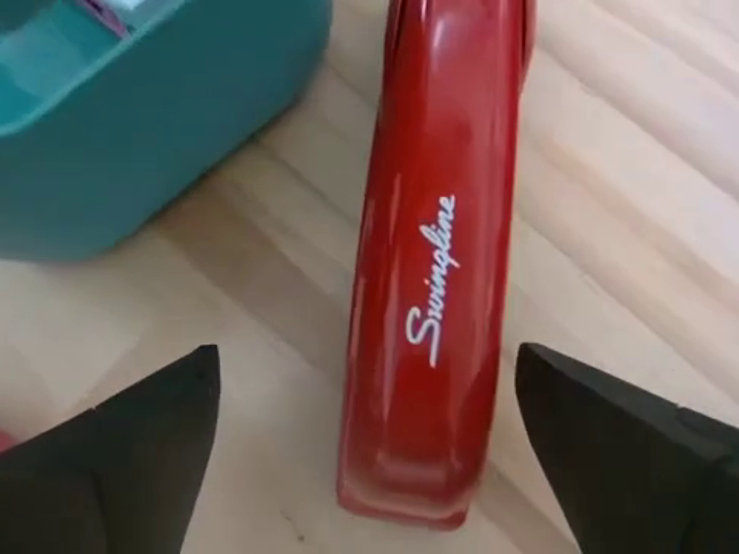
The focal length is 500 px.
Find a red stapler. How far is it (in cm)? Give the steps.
Location: (424, 356)
Edge pixels: (359, 251), (506, 266)
Apparent size = √((506 − 359)² + (266 − 251)²) = 148 px
True size ≈ 3.1 cm
Distance = focal length × true size ÷ apparent size = 500 × 3.1 ÷ 148 = 10.5 cm
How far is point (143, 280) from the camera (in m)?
0.176
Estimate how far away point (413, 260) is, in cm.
10.2
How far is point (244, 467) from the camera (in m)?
0.158
